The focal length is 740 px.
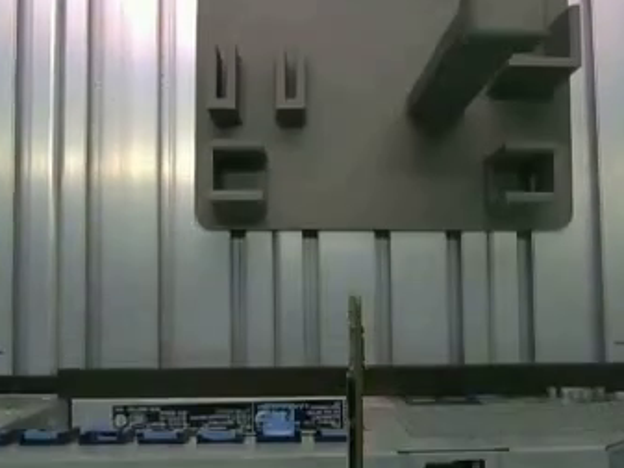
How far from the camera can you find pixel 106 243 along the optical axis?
403mm

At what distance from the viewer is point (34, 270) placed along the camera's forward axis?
400mm

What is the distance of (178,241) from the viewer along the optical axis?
1.328ft

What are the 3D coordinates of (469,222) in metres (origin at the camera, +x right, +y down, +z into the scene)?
(0.087, -0.006, 0.404)

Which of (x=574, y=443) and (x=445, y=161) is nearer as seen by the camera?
(x=574, y=443)

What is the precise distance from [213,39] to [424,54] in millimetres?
117

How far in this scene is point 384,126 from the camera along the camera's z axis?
1.336 ft

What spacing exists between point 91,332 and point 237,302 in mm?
81

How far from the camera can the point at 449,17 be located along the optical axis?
414 mm

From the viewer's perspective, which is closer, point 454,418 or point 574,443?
point 574,443

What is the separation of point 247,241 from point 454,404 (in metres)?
0.141

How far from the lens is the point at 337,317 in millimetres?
401

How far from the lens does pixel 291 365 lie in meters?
0.397

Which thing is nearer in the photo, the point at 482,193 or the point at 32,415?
the point at 32,415

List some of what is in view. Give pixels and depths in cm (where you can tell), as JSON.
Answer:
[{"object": "fixture tray", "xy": [373, 158], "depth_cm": 40.6}, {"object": "ram", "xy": [358, 400]}, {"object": "strip label", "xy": [226, 418]}]

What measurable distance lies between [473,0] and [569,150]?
16.4cm

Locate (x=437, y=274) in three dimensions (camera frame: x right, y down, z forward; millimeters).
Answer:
(70, 23, 405)

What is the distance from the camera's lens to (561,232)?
410 mm
